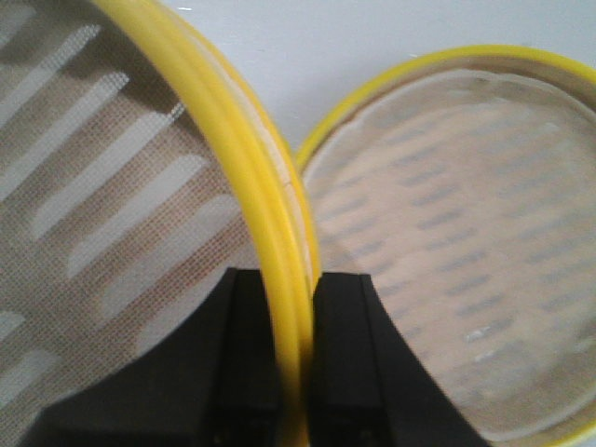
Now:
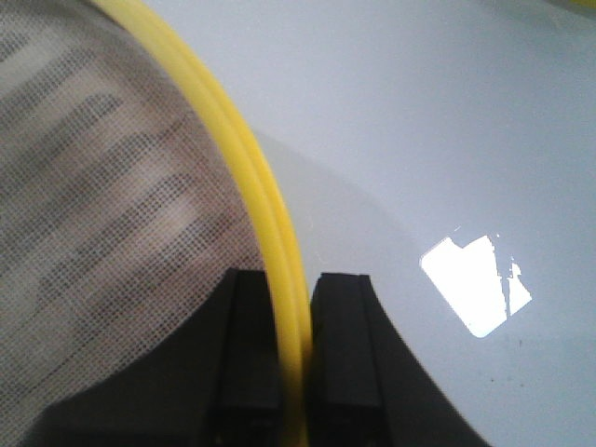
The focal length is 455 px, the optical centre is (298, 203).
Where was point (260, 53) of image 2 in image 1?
out of view
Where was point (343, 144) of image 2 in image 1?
out of view
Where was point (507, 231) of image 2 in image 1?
out of view
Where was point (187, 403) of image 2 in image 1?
on the gripper
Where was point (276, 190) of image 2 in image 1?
moved
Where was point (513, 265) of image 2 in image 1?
out of view
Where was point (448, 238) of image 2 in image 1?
out of view
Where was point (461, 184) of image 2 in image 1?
out of view
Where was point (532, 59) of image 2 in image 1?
out of view
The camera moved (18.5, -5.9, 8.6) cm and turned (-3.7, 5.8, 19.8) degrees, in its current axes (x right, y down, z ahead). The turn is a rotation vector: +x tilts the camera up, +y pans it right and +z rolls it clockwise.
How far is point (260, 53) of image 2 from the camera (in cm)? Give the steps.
In image 1: out of view, so can't triangulate
Depth by eye ≈ 23.1 cm
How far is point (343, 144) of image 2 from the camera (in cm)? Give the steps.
In image 1: out of view, so can't triangulate
Depth by eye ≈ 23.0 cm
